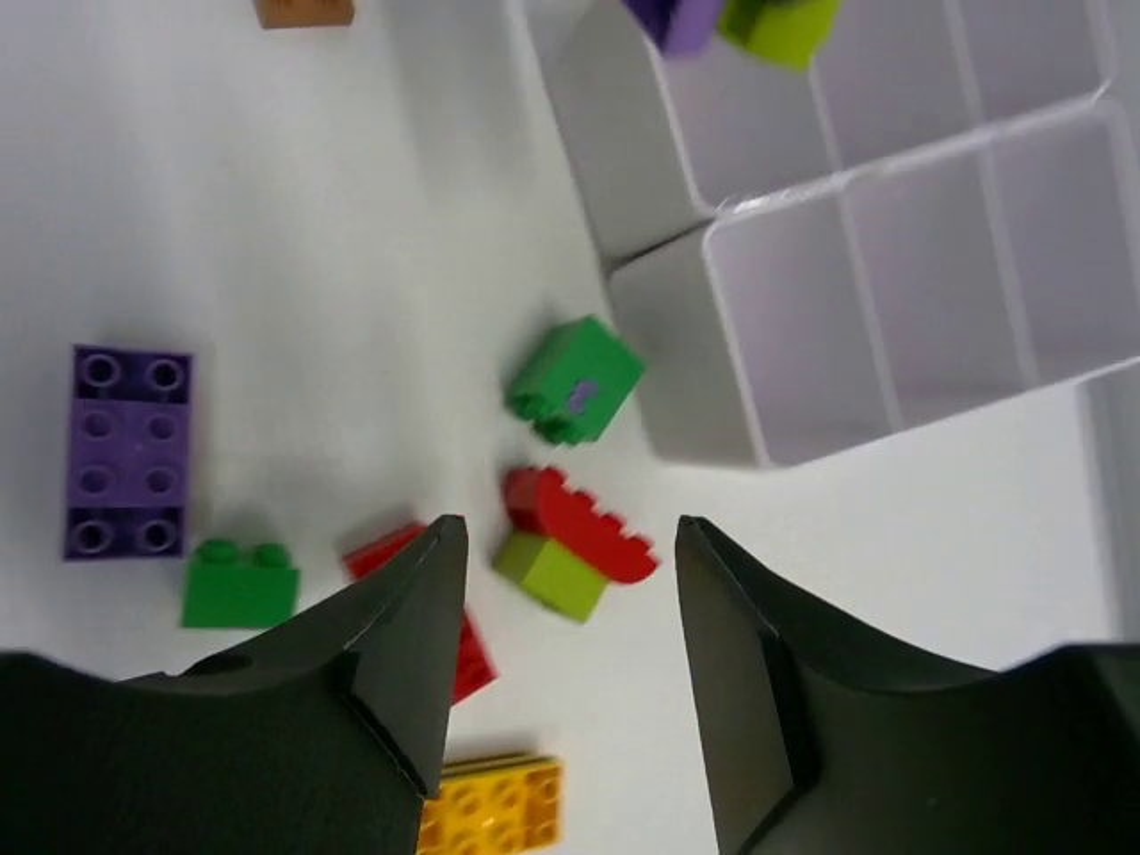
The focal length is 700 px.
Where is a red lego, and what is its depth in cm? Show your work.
Location: (544, 508)
Opposite edges: (508, 475), (640, 580)
Span in the image = sqrt((640 - 508)^2 + (580 - 475)^2) = 169 px
Real span ≈ 6.6 cm
Distance from the camera = focal length * real span / span in the image = 700 * 6.6 / 169 = 27.3 cm
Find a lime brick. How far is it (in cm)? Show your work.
Location: (540, 565)
Opposite edges: (506, 541), (596, 605)
Span in the image = sqrt((596 - 506)^2 + (605 - 541)^2) = 110 px
Real span ≈ 4.3 cm
Distance from the camera = focal length * real span / span in the image = 700 * 4.3 / 110 = 27.4 cm
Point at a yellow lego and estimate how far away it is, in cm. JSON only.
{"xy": [496, 806], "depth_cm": 25.5}
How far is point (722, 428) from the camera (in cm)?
26.7
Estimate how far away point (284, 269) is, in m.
0.24
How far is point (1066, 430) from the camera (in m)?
0.48
